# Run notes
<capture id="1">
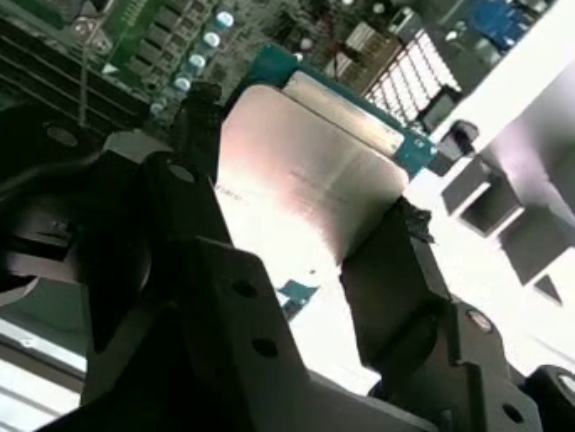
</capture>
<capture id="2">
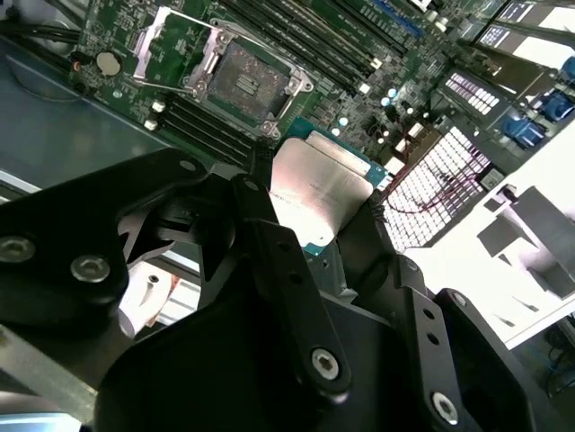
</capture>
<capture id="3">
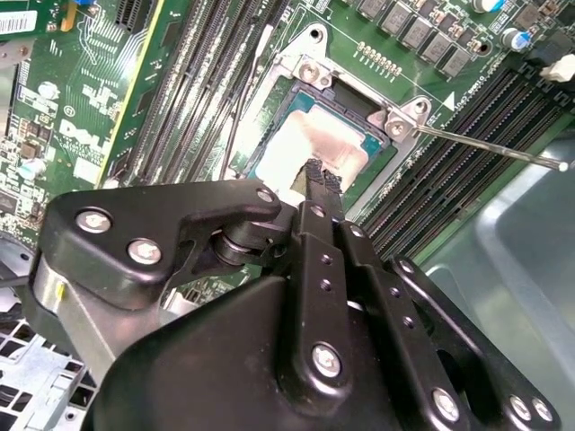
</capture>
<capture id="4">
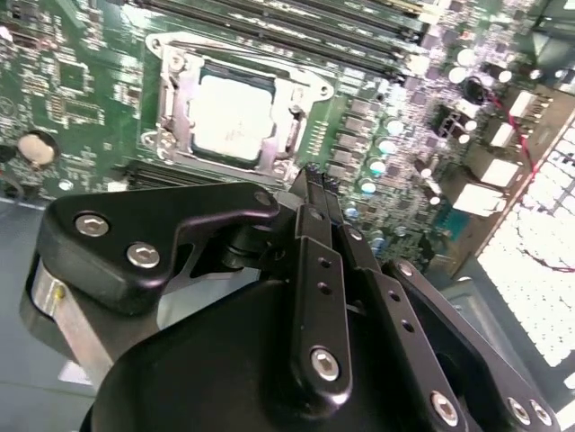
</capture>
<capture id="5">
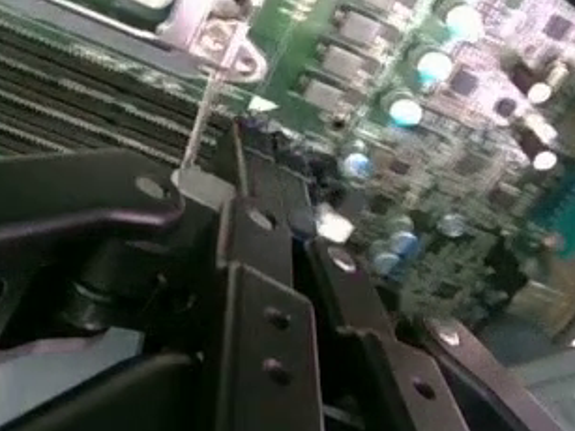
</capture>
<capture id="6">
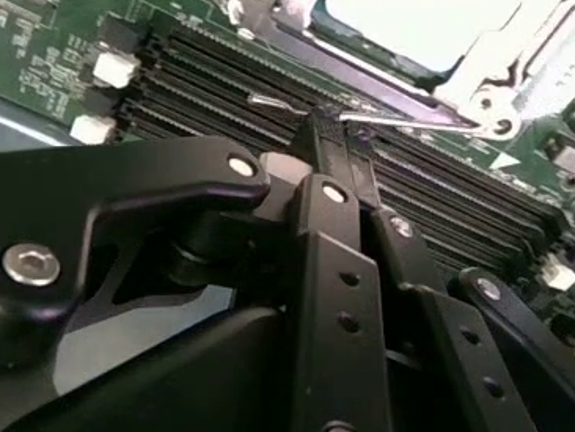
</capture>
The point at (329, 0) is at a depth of 15.5 cm.
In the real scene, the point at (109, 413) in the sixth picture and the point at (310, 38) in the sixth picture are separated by 12.2 cm, point to point.
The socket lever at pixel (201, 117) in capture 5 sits 21.2 cm from the camera.
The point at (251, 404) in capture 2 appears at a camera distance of 5.8 cm.
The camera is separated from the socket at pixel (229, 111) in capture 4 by 20.0 cm.
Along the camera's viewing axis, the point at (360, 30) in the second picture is 29.4 cm out.
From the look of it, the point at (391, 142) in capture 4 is 21.0 cm from the camera.
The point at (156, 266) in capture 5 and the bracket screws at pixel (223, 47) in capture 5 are 10.8 cm apart.
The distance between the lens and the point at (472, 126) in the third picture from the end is 19.9 cm.
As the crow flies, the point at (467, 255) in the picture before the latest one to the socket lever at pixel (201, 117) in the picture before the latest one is 10.0 cm.
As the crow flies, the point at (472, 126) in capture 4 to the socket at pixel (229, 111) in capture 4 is 13.7 cm.
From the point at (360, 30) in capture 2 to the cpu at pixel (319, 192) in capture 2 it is 21.1 cm.
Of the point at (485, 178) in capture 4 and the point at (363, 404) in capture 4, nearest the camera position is the point at (363, 404) in capture 4.
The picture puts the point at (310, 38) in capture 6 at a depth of 16.3 cm.
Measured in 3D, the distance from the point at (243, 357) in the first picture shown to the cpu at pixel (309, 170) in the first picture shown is 7.7 cm.
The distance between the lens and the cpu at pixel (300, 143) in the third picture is 16.3 cm.
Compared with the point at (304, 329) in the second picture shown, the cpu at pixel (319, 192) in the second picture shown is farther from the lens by 8.1 cm.
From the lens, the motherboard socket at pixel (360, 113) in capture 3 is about 16.0 cm away.
